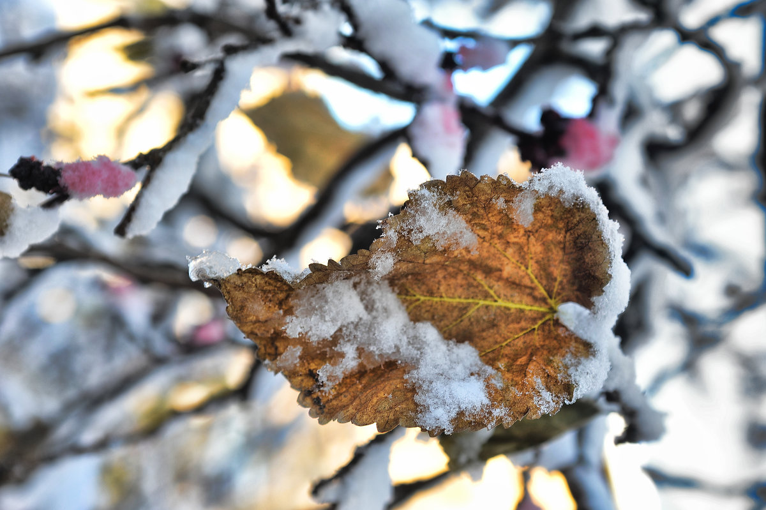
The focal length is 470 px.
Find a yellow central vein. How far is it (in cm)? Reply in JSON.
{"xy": [475, 302], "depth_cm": 7.1}
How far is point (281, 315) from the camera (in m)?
0.063
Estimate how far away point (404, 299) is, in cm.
6.9
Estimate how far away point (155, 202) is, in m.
0.077
